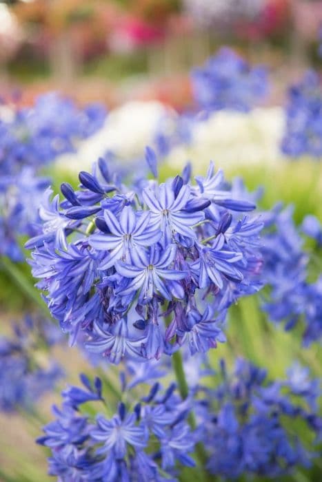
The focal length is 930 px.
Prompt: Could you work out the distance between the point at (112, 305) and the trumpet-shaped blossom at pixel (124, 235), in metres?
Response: Around 0.049 metres.

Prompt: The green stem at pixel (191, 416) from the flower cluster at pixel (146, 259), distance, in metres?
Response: 0.237 metres or so.

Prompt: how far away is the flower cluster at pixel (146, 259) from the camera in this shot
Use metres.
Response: About 0.632 metres from the camera.

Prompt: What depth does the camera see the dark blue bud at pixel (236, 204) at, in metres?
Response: The camera is 0.697 metres from the dark blue bud at pixel (236, 204).

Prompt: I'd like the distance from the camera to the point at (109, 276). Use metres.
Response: Somewhere near 0.639 metres.

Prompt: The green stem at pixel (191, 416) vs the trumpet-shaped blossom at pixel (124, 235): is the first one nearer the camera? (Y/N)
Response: N

